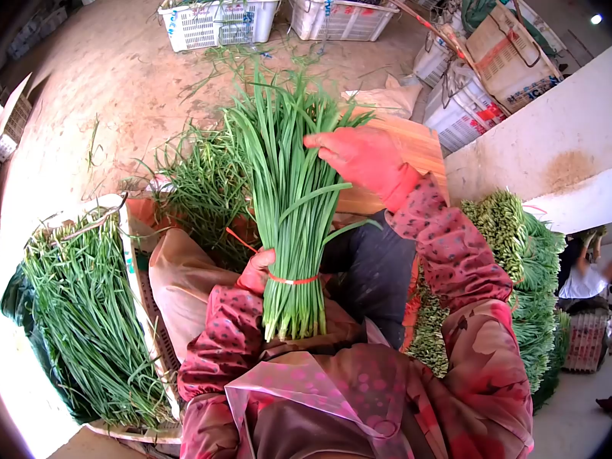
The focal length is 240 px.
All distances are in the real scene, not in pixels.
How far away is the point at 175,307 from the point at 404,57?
1878mm

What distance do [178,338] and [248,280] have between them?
18.6 centimetres

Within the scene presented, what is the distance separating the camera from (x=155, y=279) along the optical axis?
0.361m

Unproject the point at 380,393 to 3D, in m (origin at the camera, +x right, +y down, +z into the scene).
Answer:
(0.082, 0.181, 0.204)

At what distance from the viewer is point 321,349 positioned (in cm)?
36.0

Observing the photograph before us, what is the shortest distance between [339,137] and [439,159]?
0.690m

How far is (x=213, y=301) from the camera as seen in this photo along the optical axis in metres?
0.383

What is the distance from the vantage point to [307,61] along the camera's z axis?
3.508 ft

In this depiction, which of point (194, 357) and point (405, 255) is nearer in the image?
point (194, 357)

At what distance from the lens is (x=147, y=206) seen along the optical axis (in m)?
0.781

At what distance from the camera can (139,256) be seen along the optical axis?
0.511 meters

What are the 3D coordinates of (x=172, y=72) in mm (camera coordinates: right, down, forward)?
(-758, -884, 942)

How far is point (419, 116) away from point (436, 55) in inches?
18.25

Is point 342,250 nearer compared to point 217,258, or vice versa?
point 342,250

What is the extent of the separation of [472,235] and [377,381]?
0.227 metres

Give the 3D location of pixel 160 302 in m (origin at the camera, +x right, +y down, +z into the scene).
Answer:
(-0.268, 0.132, 0.356)

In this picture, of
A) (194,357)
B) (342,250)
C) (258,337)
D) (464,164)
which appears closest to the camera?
(194,357)

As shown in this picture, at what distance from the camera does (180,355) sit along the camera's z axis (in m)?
0.370

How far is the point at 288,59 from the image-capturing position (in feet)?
3.574

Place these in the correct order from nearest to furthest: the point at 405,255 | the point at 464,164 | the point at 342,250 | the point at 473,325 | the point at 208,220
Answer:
the point at 473,325
the point at 405,255
the point at 342,250
the point at 208,220
the point at 464,164

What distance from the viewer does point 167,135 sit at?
865mm

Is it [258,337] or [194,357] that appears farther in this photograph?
[258,337]

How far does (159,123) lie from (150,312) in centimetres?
86.0
